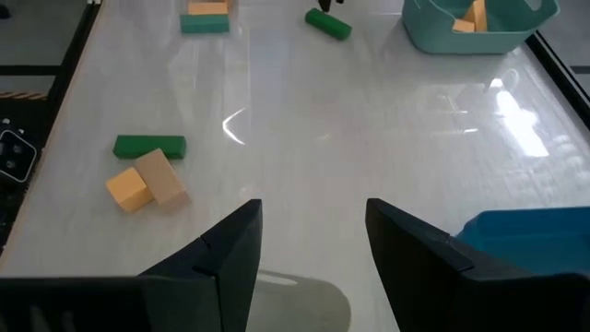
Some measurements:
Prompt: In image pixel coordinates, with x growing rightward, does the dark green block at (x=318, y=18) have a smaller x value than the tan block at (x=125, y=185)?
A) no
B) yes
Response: A)

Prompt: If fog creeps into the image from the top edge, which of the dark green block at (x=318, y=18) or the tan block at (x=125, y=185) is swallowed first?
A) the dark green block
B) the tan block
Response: A)

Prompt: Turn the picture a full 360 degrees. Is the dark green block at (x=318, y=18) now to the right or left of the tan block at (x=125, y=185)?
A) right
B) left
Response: A)

